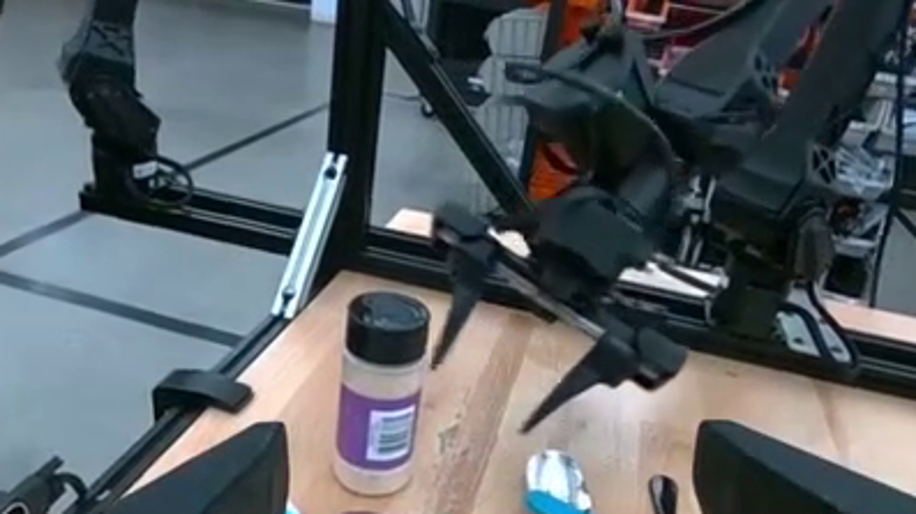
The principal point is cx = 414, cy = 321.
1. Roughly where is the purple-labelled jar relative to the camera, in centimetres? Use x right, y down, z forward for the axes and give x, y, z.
-1.9, 2.0, 39.1
